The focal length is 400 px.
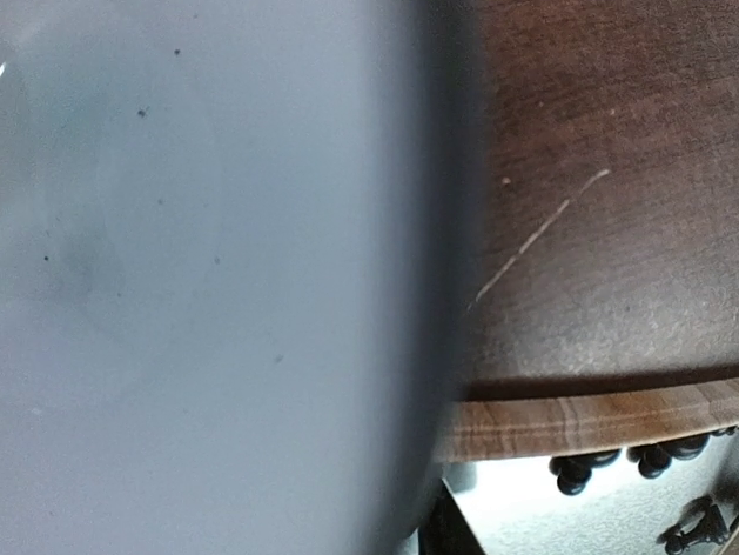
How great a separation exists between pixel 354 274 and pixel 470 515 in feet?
0.24

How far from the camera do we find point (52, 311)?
0.07m

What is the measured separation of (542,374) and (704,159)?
0.06 meters

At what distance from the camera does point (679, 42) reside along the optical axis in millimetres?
57

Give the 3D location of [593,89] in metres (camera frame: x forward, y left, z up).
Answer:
(0.063, -0.043, 0.037)

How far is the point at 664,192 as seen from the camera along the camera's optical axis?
67mm

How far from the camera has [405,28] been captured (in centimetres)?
6.3

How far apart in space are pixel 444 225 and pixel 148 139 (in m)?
0.06

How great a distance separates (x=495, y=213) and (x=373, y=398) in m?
0.05

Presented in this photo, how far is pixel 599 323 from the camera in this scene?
7.6cm

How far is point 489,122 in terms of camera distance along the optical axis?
6.8 cm

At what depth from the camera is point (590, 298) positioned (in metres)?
0.07

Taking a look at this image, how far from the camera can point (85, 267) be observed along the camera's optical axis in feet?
0.24

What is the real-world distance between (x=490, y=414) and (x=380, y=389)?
0.080 feet

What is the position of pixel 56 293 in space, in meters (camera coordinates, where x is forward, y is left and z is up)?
(0.075, 0.075, -0.003)

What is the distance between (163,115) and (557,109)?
7.4 centimetres

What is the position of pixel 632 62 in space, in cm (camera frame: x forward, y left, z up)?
(6.0, -5.3, 4.4)

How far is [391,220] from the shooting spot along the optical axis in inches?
2.90
